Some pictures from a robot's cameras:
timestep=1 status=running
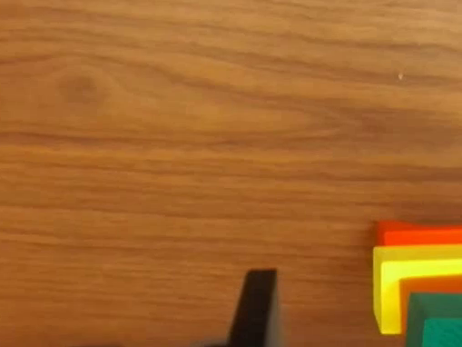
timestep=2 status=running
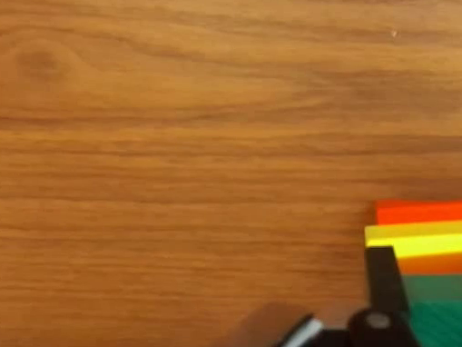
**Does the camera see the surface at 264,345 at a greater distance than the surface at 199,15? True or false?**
false

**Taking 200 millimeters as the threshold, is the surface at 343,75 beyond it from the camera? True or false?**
true

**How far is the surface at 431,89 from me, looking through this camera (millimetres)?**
Depth: 275 millimeters.

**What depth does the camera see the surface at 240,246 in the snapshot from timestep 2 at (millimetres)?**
Maybe 298 millimeters.

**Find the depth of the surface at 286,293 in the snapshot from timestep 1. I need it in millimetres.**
Estimated at 331 millimeters.

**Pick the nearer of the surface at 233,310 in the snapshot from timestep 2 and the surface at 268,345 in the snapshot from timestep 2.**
That's the surface at 268,345 in the snapshot from timestep 2.

